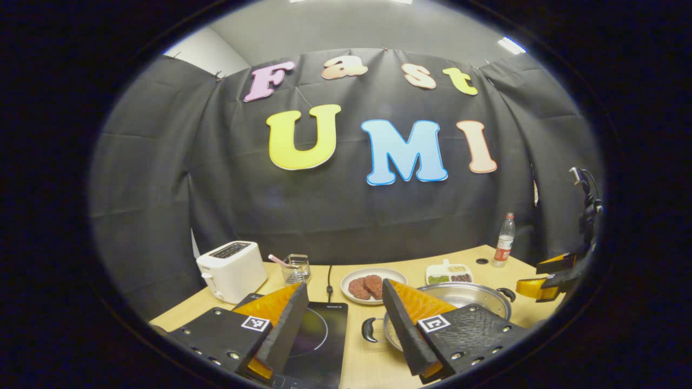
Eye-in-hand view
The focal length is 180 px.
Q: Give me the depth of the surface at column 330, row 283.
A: Its depth is about 21.5in.
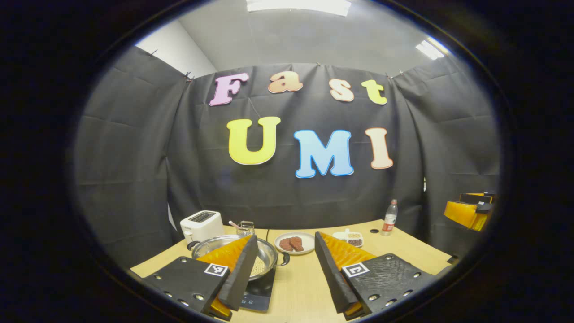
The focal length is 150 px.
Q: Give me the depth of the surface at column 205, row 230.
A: Its depth is about 19.8in.
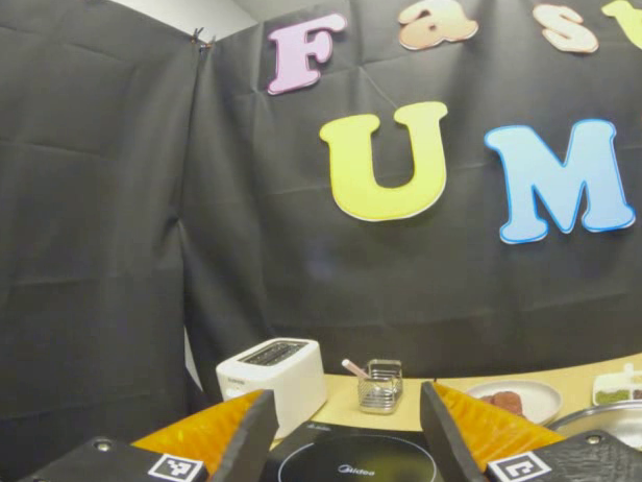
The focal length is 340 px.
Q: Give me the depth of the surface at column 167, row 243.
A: Its depth is about 39.1in.
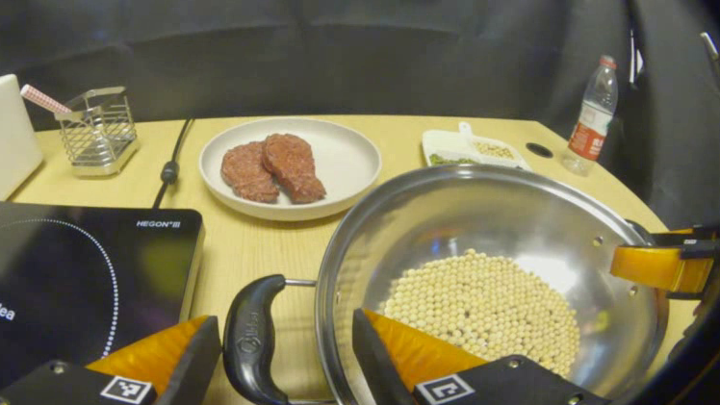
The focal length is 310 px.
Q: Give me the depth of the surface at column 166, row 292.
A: Its depth is about 6.0in.
